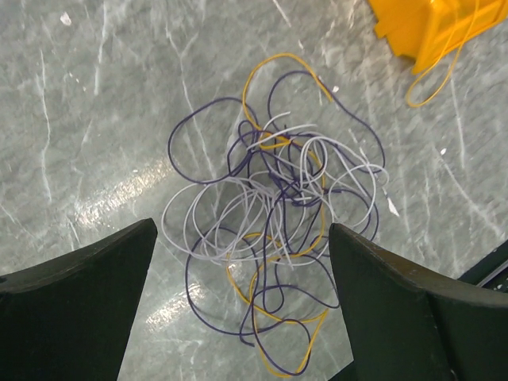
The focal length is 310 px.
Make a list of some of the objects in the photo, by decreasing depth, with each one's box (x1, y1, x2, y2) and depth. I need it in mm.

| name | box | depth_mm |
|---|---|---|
| purple cord | [167, 71, 386, 376] | 310 |
| white cord | [161, 124, 389, 268] | 309 |
| yellow plastic bin | [369, 0, 508, 74] | 278 |

